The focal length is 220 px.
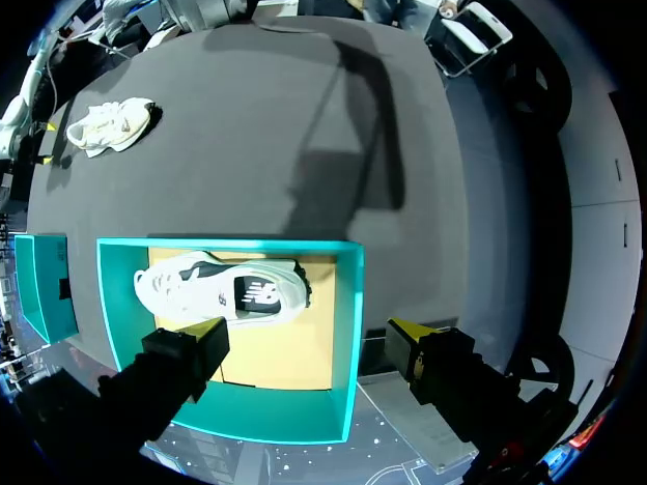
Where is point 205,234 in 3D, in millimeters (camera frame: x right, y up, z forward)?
(-203, 14, 342)

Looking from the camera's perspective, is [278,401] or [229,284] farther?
[278,401]

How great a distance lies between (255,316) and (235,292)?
55 mm

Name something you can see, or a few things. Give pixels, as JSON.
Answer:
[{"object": "shoe", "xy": [110, 121]}]

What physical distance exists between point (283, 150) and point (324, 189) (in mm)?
99

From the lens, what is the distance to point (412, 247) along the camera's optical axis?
0.377 meters

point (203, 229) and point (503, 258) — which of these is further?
point (503, 258)

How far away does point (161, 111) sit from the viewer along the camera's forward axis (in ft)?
1.068

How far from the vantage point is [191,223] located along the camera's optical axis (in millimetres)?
339

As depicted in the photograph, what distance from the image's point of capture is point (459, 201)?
15.35 inches

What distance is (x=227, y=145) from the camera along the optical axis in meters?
0.344

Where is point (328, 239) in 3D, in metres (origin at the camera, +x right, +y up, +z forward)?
(0.008, 0.004, 0.362)

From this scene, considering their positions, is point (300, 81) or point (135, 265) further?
point (300, 81)

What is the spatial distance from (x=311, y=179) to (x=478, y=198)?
129.9cm

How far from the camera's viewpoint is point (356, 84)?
366mm

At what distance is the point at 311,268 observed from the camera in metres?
0.355

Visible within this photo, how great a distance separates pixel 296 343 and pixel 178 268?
22.9cm

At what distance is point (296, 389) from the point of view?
34.9cm
